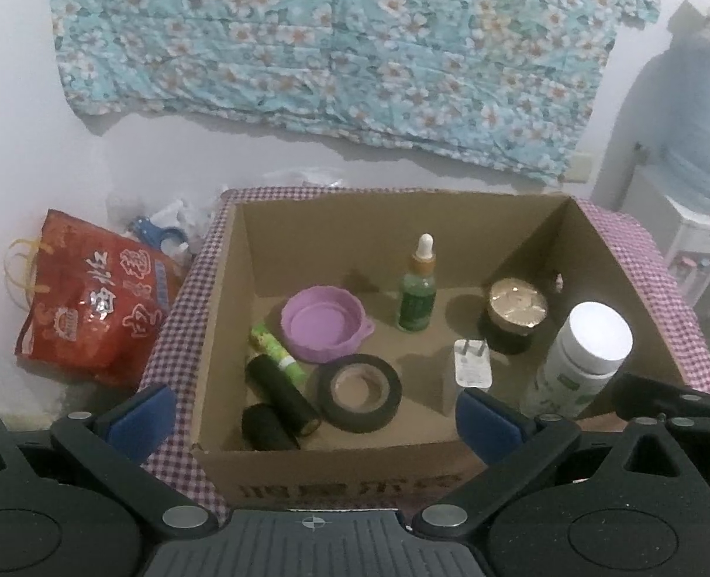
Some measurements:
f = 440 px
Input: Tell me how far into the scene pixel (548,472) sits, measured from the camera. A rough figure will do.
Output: about 0.08 m
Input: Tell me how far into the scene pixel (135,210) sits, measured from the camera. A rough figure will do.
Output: about 1.11 m
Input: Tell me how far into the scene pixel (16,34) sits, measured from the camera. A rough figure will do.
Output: about 0.58 m
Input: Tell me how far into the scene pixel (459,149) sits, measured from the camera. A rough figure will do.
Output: about 0.99 m
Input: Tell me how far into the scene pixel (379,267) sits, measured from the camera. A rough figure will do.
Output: about 0.42 m
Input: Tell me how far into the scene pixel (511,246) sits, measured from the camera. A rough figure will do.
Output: about 0.42 m
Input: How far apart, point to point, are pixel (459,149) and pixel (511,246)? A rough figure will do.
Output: about 0.66 m
